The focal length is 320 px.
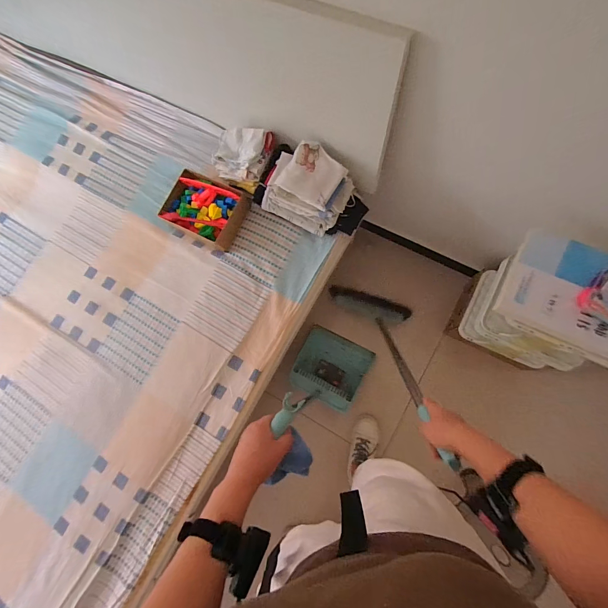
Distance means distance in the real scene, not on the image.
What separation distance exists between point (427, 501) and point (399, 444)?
61.8cm

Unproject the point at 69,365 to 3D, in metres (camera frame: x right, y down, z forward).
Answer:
(-0.701, 0.185, 0.969)

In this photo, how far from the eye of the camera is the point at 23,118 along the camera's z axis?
112.7 cm

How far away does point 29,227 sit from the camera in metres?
1.064

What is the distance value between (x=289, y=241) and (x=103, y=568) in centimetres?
102.1

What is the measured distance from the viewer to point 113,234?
1020mm

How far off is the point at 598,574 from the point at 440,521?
0.264m

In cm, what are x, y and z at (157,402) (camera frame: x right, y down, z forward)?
(-42.1, 28.1, 93.0)

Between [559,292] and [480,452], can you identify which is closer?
[480,452]

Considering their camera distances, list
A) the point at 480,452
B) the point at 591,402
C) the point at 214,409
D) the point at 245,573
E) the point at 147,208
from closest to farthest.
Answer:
the point at 245,573 < the point at 480,452 < the point at 214,409 < the point at 147,208 < the point at 591,402

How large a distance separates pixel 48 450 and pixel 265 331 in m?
0.730

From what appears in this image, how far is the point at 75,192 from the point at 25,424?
0.736 metres

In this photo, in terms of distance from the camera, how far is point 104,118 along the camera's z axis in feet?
3.548

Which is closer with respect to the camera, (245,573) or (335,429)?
(245,573)

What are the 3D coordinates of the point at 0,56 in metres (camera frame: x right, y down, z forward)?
(-1.086, -0.883, 1.160)

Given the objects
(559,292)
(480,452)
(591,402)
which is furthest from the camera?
(591,402)

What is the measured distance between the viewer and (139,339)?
95.2 centimetres

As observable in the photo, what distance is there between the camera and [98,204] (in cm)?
104.2

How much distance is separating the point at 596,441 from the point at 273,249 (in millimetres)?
1309

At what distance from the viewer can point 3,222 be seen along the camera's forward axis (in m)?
1.073

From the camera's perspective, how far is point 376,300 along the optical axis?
4.264ft

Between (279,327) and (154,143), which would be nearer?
(279,327)

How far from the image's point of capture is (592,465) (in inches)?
45.00
